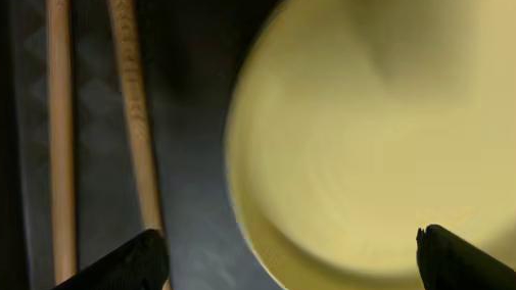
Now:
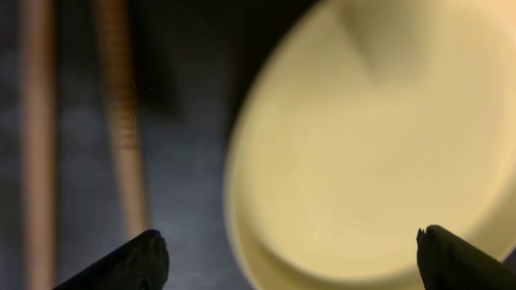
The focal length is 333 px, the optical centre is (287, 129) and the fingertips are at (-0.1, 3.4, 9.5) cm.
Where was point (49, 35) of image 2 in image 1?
[68, 16]
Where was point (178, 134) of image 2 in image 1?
[184, 109]
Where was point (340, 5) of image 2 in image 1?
out of view
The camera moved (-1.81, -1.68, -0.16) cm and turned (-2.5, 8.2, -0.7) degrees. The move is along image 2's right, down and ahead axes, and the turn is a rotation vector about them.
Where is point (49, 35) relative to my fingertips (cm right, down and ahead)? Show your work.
Same point in image 1: (68, 16)
Lens distortion: small
Without the rotation = (68, 16) rotated by (2.5, -8.2, 0.7) degrees = (-11, -18)
Disparity in x = -11 - 49 = -60 px
Pixels from centre = -11 - 287 = -298 px
Depth = (focal length * move right - pixels from centre * move ahead) / disparity = (333 * (-1.81) - (-298) * (-0.16)) / (-60) = (-602.73 - 47.68) / (-60) = -650.41 / (-60) = 10.8 cm
Right of the camera = (x - centre x) * depth / focal length = (49 - 287) * 10.8 / 333 = -7.7 cm
Down from the camera = (y - centre y) * depth / focal length = (35 - 129) * 10.8 / 333 = -3.0 cm
Offset = (right, down, depth) - fingertips = (-7.7, -3.0, 10.8) - (-0.1, 3.4, 9.5) = (-7.6, -6.4, 1.3) cm
Would closing now pinch that exact spot? no
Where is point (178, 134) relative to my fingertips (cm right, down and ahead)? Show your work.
Same point in image 1: (184, 109)
Lens distortion: small
Without the rotation = (184, 109) rotated by (2.5, -8.2, 0.7) degrees = (129, 91)
Disparity in x = 129 - 178 = -49 px
Pixels from centre = 129 - 287 = -158 px
Depth = (focal length * move right - pixels from centre * move ahead) / disparity = (333 * (-1.81) - (-158) * (-0.16)) / (-49) = (-602.73 - 25.28) / (-49) = -628.01 / (-49) = 12.8 cm
Right of the camera = (x - centre x) * depth / focal length = (178 - 287) * 12.8 / 333 = -4.2 cm
Down from the camera = (y - centre y) * depth / focal length = (134 - 129) * 12.8 / 333 = 0.2 cm
Offset = (right, down, depth) - fingertips = (-4.2, 0.2, 12.8) - (-0.1, 3.4, 9.5) = (-4.1, -3.2, 3.3) cm
Would closing now pinch that exact spot? no
